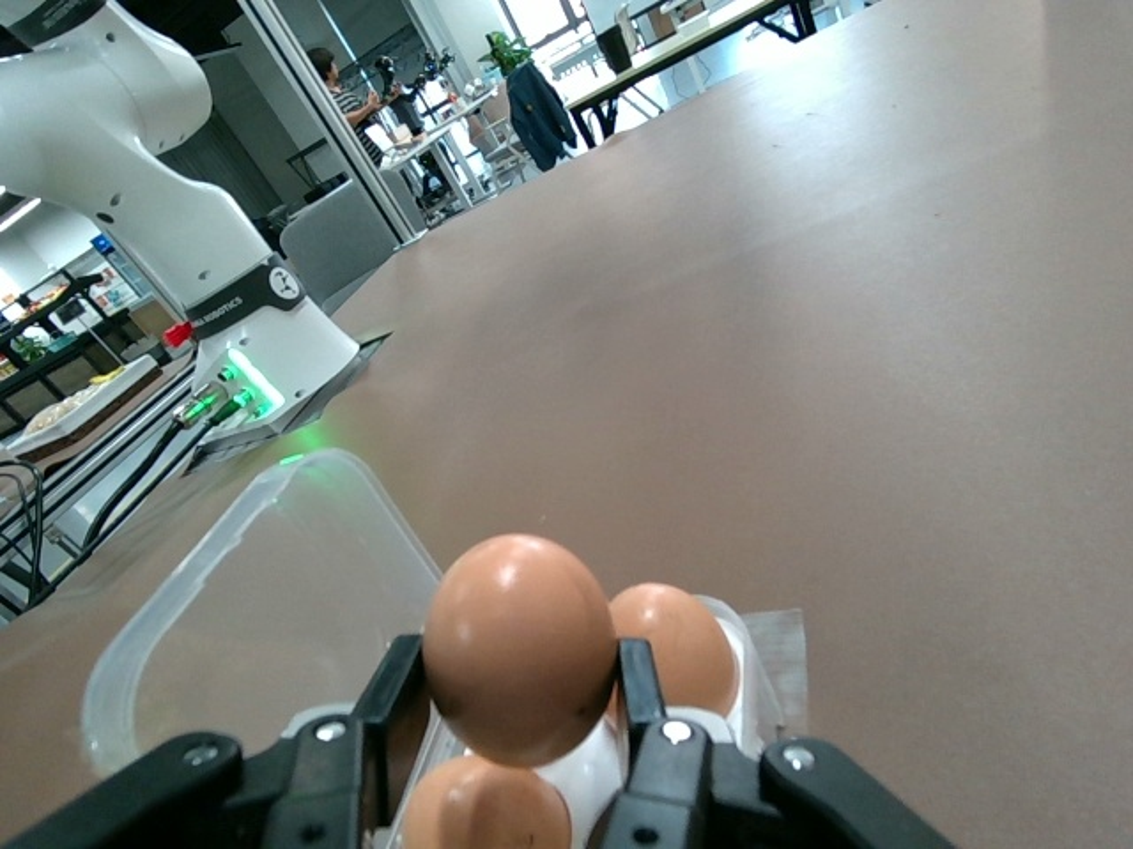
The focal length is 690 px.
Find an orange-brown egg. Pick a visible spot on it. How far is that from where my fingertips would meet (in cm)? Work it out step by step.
Where the fingertips would meet: pixel (525, 676), depth ≈ 16.4 cm
Orange-brown egg: pixel (521, 644), depth ≈ 13.7 cm
Ahead = object depth - fingertip depth = 13.7 - 16.4 = -2.7 cm
Right of the fingertips ≈ 0.1 cm
Down from the fingertips ≈ -1.6 cm
Total distance = √(ahead² + right² + down²) = √((-2.7)² + 0.1² + (-1.6)²) = 3.1 cm
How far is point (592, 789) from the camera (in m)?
0.189
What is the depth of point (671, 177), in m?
0.792
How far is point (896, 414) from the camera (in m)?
0.299
